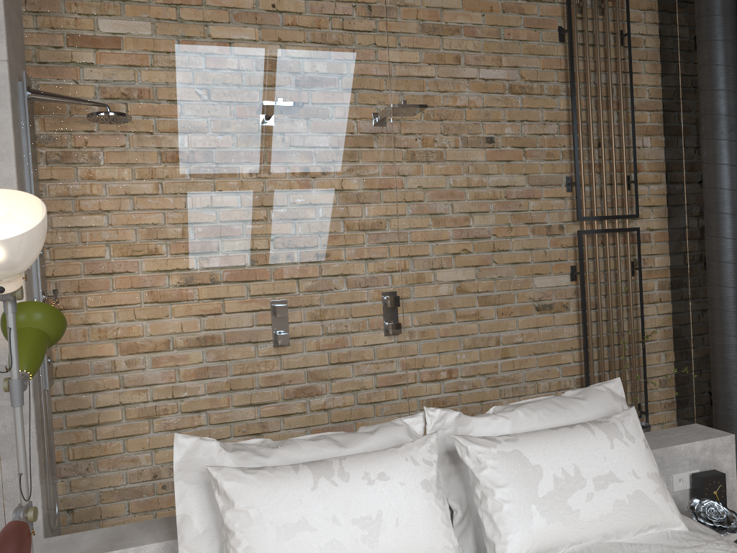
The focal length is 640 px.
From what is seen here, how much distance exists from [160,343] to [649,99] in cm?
230

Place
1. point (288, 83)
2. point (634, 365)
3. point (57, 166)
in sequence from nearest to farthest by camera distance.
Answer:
point (57, 166), point (288, 83), point (634, 365)

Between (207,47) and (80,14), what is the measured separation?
1.35ft

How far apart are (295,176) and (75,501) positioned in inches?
52.4

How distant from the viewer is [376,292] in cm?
244

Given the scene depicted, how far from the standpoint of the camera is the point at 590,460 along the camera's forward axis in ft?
6.83

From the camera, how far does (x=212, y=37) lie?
7.34ft

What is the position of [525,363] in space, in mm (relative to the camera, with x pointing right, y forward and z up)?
(649, 2648, -363)

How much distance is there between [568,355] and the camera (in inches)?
107

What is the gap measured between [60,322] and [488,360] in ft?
5.17

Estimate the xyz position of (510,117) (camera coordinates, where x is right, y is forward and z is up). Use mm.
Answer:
(583, 2616, 650)

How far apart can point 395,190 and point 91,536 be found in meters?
1.60

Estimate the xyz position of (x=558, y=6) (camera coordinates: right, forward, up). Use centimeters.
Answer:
(80, 268, 114)

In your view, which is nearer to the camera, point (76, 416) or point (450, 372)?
point (76, 416)

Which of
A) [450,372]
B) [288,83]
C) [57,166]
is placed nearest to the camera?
[57,166]

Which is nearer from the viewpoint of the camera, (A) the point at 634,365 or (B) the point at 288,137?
(B) the point at 288,137

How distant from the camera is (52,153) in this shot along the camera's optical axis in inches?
81.9

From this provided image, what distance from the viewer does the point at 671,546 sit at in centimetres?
197

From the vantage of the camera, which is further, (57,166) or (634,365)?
(634,365)

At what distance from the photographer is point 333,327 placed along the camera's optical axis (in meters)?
2.39

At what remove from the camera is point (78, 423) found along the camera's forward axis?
6.93ft

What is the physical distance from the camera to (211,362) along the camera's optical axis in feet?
7.37

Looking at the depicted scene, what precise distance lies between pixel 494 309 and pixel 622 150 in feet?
3.06
